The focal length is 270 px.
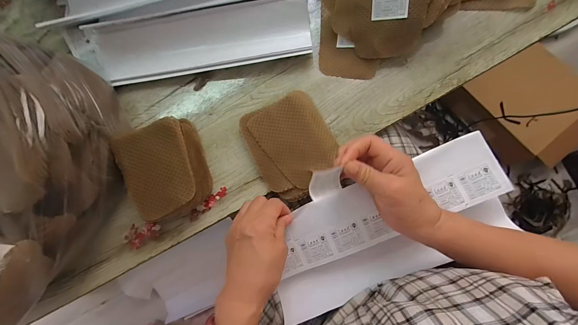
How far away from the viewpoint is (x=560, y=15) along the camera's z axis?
37.8 centimetres

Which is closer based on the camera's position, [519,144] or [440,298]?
[440,298]

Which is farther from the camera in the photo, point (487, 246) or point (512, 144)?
point (512, 144)

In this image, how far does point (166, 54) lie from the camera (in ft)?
1.46

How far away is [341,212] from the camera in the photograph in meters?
0.36

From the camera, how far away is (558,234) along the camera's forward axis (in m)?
0.81

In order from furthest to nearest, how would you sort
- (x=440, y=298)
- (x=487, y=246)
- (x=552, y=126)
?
(x=552, y=126)
(x=487, y=246)
(x=440, y=298)

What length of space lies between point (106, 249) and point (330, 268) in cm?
33.9

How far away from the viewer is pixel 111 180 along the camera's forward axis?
377 millimetres

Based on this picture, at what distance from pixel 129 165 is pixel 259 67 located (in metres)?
0.23

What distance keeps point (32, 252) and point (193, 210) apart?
173mm

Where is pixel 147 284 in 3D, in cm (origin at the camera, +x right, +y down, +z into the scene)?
(-45.3, 39.0, 88.0)

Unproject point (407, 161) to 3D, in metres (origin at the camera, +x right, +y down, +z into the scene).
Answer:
(0.124, -0.001, 0.285)

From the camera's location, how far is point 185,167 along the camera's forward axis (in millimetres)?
359

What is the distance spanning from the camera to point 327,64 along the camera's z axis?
0.41 m

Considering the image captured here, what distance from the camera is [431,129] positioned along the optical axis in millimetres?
895

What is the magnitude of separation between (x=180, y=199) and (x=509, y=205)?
948 millimetres

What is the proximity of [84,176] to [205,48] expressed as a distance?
0.27 meters

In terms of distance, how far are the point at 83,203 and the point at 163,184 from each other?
0.10 metres

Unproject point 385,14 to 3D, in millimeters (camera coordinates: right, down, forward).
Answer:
(129, -197, 365)

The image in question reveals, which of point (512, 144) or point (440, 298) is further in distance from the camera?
point (512, 144)

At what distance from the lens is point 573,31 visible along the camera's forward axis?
90.0cm

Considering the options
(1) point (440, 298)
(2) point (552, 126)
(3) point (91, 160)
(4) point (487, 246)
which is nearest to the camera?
(1) point (440, 298)
